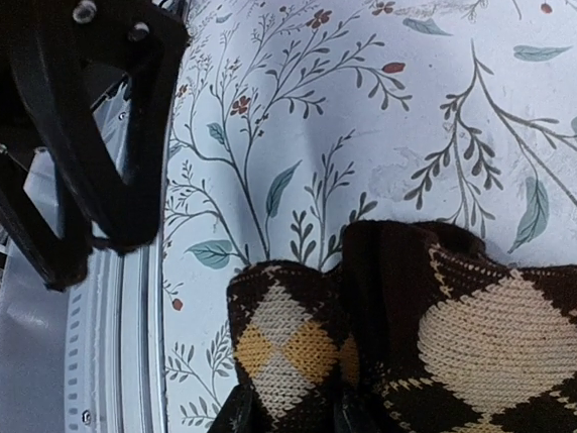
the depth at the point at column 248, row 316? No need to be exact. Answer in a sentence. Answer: The z-distance from the camera to the point at column 248, row 316 is 90 mm.
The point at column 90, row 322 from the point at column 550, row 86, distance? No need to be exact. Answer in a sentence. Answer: The point at column 550, row 86 lies at a distance from the point at column 90, row 322 of about 290 mm.
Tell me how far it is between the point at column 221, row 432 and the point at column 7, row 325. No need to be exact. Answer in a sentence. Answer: The Euclidean distance from the point at column 221, row 432 to the point at column 7, row 325 measures 487 mm.
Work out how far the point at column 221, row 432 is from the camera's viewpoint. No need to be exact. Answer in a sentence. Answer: In this image, the depth of the point at column 221, row 432 is roughly 65 mm.
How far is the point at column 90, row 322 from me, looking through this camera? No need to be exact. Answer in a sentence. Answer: Measured from the camera, the point at column 90, row 322 is 206 mm away.
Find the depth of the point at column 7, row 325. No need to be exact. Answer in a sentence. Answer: The point at column 7, row 325 has a depth from the camera of 353 mm.
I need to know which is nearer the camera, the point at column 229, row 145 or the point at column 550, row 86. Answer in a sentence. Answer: Comparing how far the point at column 229, row 145 and the point at column 550, row 86 are from the camera, the nearer is the point at column 550, row 86.
